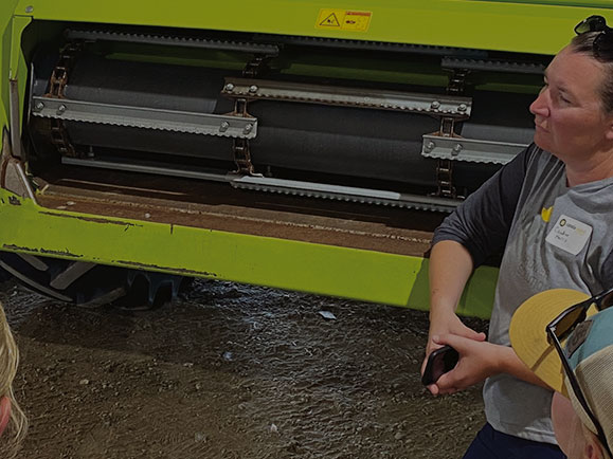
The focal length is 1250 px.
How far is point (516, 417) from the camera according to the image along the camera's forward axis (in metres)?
2.03

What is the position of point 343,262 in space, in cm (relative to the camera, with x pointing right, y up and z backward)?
(8, -7, -260)

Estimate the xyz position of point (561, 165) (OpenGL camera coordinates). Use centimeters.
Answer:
(43, 11, -212)

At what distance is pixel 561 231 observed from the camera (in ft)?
6.54

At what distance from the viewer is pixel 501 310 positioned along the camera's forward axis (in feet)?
6.92

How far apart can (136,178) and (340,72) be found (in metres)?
0.58

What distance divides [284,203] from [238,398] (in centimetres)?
66

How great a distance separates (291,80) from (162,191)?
0.42m

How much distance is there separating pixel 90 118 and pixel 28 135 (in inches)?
7.2

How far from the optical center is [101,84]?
2.92m

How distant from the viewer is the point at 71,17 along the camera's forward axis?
2740mm

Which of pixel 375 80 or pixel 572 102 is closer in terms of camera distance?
pixel 572 102

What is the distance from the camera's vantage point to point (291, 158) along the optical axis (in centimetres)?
284

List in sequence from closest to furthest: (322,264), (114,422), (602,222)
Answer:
(602,222), (322,264), (114,422)

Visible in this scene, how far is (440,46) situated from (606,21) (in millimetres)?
381

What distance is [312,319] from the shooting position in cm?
386

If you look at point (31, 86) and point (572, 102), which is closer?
point (572, 102)

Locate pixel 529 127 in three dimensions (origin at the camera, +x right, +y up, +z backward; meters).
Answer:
(0.47, 0.22, -2.65)

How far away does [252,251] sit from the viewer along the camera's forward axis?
2670mm

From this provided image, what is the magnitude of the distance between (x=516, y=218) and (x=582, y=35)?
1.09ft

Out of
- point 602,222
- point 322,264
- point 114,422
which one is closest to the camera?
point 602,222

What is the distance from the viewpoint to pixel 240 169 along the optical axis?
114 inches

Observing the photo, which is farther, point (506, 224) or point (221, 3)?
point (221, 3)
